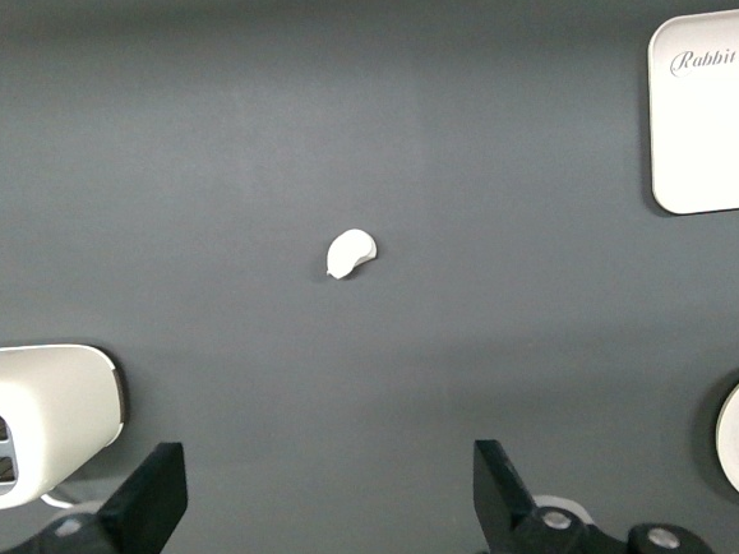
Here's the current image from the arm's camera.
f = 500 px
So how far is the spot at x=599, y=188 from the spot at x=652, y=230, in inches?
I'd say 3.3 in.
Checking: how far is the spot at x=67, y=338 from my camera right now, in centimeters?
Depth: 60.9 cm.
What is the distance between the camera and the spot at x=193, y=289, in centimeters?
It's about 60.2 cm away.
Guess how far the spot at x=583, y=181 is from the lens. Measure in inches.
It's roughly 23.2 in from the lens.
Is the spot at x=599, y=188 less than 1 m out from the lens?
yes
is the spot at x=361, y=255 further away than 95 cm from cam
no
